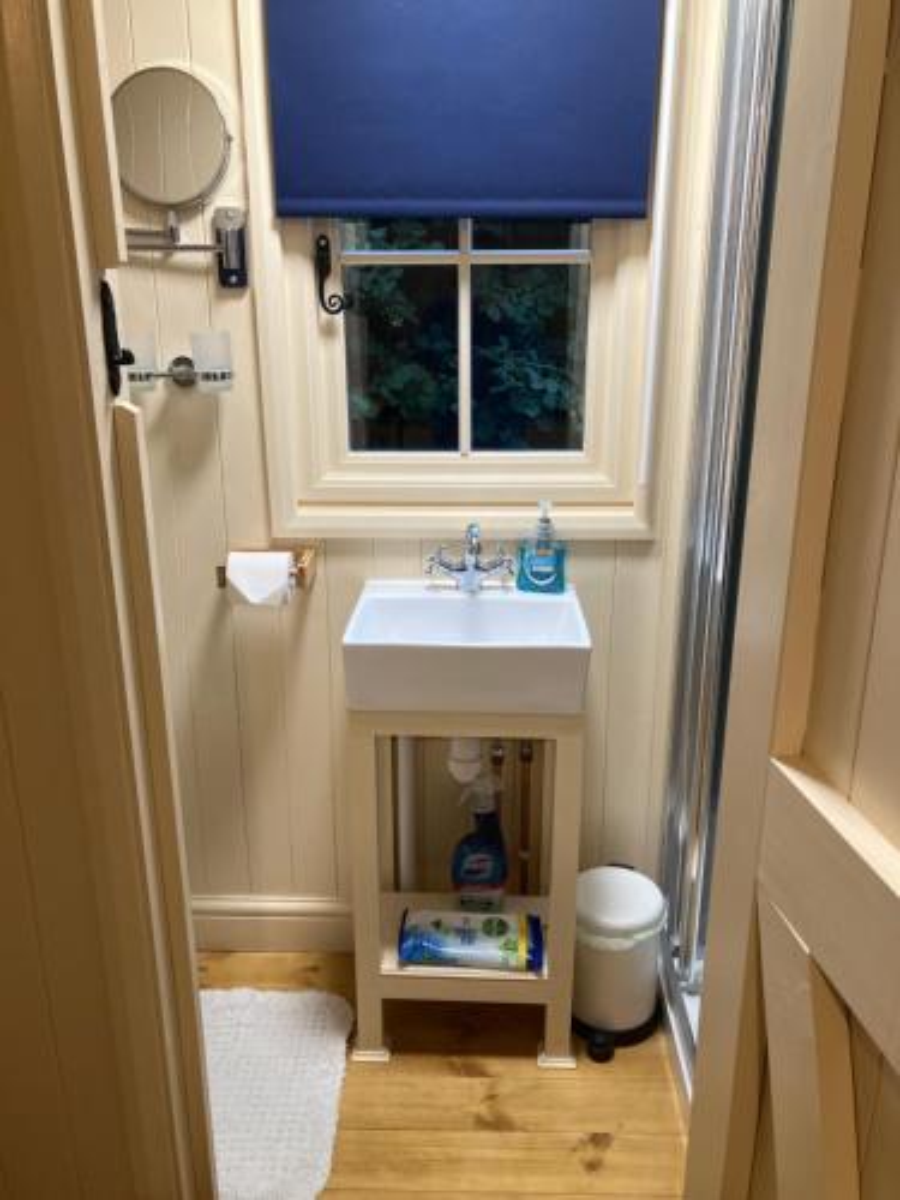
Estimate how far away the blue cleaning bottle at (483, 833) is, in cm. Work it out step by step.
Opposite edges: (483, 771), (482, 910)
Physical size ≈ 30.1 cm
Apparent size = √((483 - 482)² + (910 - 771)²) = 139 px
Focal length ≈ 930 px
Depth = focal length · physical size / apparent size = 930 · 30.1 / 139 = 201.4 cm
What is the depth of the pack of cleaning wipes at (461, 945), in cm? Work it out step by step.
Opposite edges: (398, 936), (543, 943)
Physical size ≈ 29.8 cm
Apparent size = √((543 - 398)² + (943 - 936)²) = 145 px
Depth = focal length · physical size / apparent size = 930 · 29.8 / 145 = 191.1 cm
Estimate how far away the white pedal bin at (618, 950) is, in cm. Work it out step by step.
Opposite edges: (621, 866), (616, 1035)
Physical size ≈ 34.8 cm
Apparent size = √((621 - 616)² + (1035 - 866)²) = 169 px
Depth = focal length · physical size / apparent size = 930 · 34.8 / 169 = 191.5 cm
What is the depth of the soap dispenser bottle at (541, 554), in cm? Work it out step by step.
Opposite edges: (543, 503), (543, 593)
Physical size ≈ 18.8 cm
Apparent size = 593 - 503 = 90 px
Depth = focal length · physical size / apparent size = 930 · 18.8 / 90 = 194.3 cm
